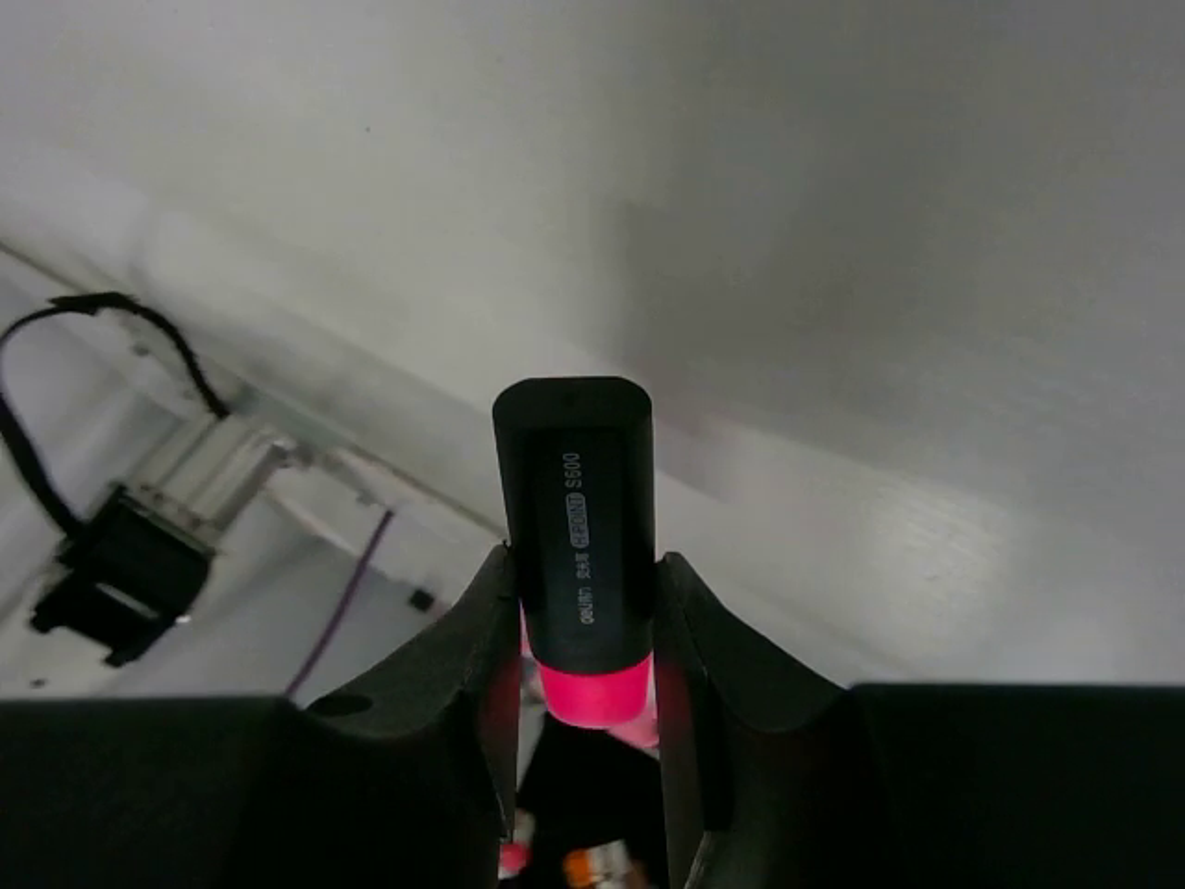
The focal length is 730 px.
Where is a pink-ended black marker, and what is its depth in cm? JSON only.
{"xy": [574, 436], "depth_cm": 11.0}
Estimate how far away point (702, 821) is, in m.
0.073
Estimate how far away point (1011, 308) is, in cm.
10.2
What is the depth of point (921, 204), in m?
0.096
